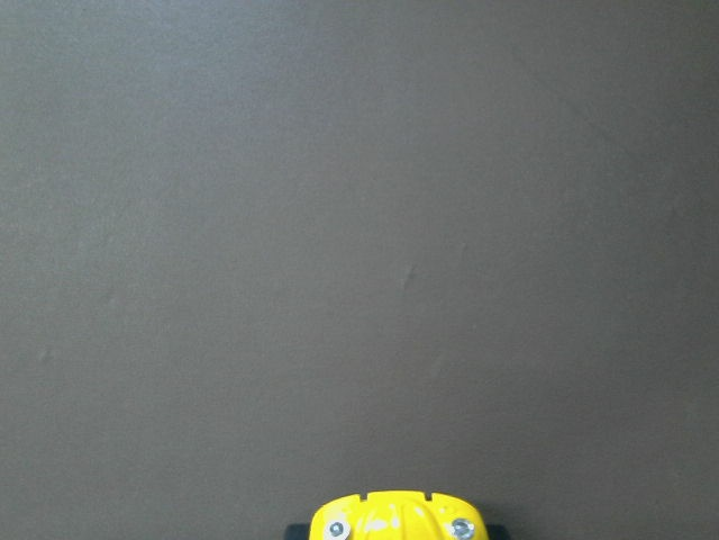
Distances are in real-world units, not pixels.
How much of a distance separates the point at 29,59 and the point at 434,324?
177 mm

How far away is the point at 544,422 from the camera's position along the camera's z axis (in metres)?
0.17

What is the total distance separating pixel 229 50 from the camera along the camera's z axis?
19.1cm

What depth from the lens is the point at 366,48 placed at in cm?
18.9

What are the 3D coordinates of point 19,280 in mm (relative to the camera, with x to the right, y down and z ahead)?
(-118, 3, 180)

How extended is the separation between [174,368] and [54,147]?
92 mm

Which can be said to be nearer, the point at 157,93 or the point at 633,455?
the point at 633,455

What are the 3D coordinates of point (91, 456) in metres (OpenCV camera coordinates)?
(-0.088, 0.060, 0.170)

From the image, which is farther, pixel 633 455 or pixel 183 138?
pixel 183 138

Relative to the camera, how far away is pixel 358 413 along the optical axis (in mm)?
169

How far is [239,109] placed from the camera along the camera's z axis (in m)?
0.19

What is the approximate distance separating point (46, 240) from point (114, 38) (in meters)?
0.08

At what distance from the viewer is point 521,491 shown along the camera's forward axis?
0.536 ft

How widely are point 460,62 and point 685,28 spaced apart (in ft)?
0.27

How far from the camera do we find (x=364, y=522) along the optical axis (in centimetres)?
13.6

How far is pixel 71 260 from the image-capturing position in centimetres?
18.1

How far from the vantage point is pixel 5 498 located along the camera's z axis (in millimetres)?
169

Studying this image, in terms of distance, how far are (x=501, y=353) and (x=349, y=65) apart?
0.373 ft

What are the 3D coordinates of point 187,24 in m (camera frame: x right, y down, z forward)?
(-0.064, -0.092, 0.193)

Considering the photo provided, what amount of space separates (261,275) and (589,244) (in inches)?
4.36
